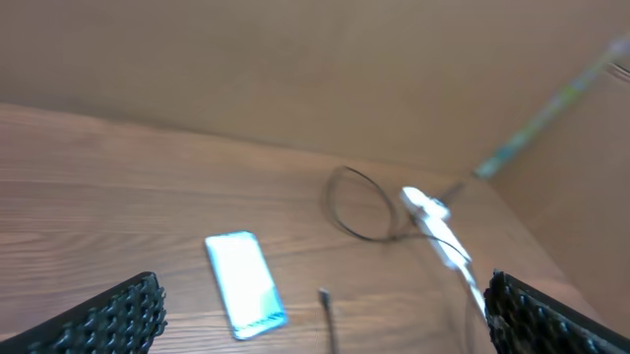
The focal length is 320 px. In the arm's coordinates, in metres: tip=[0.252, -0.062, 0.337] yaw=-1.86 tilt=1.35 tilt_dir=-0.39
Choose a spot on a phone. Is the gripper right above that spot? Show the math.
Phone: at (257, 314)
Spot straight below the gripper: below the picture
Error right in the picture ≈ 0.067 m
Error up in the picture ≈ 0.160 m
Picture right, in the arm's axes = (cos(yaw), sin(yaw)) = (cos(-1.86), sin(-1.86)) = (-0.285, -0.958)
Picture up, in the arm's axes = (-sin(yaw), cos(yaw)) = (0.958, -0.285)
Move = error right * picture right + error up * picture up = 0.067 * (-0.285, -0.958) + 0.160 * (0.958, -0.285) = (0.134, -0.110) m
New position = tip + move = (0.252, -0.062) + (0.134, -0.110) = (0.386, -0.172) m
Length of the move = sqrt(0.134^2 + (-0.110)^2) = 0.173 m
Lined up (within 0.02 m)? 0.173 >= 0.02, so no
